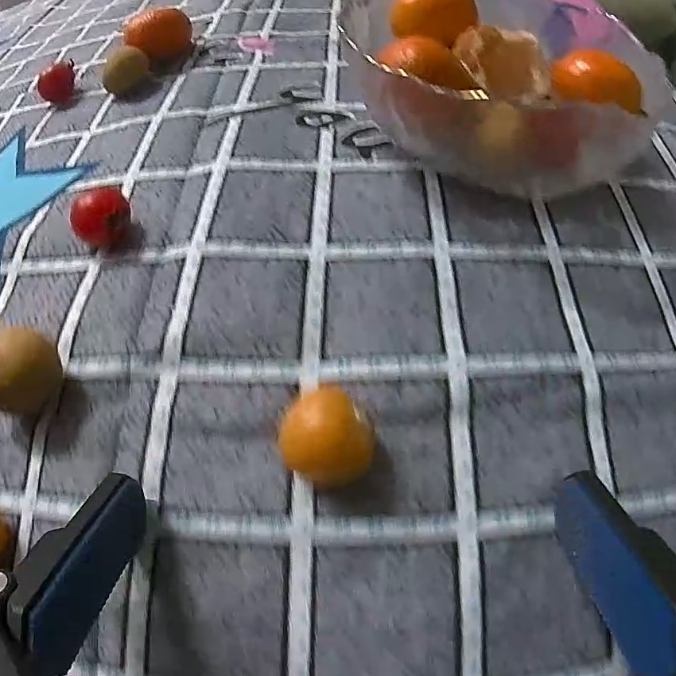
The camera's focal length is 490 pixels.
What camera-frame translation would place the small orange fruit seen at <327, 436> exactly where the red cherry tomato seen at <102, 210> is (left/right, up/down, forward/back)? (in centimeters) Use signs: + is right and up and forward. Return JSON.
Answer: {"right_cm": -7.8, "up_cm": 6.4, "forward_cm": 4.1}
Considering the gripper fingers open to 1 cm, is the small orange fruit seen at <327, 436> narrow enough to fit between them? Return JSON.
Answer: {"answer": false}
